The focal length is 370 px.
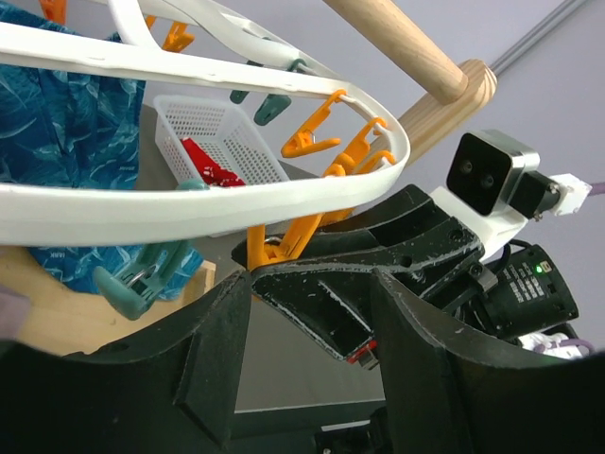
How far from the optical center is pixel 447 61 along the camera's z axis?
0.286m

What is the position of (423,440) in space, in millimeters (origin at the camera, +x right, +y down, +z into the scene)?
(25, 45, 78)

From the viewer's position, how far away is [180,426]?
7.2 centimetres

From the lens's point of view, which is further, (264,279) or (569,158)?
(569,158)

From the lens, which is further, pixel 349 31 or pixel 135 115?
pixel 349 31

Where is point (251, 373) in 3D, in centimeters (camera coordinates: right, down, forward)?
(-10.2, 26.9, 67.9)

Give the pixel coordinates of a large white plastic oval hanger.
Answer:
[190,202]

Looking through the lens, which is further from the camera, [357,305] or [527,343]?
[527,343]

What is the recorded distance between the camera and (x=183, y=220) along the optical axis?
0.114 m

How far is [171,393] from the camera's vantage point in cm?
6.7

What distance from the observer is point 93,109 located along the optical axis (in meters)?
0.448

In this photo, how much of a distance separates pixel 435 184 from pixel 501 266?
887 millimetres

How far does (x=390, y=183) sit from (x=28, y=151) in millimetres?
426

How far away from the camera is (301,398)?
2.357 feet

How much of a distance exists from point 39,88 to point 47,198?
1.281 ft

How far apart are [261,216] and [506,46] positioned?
1.146 m

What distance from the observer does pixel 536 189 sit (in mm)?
203

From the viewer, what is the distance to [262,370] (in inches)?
27.43
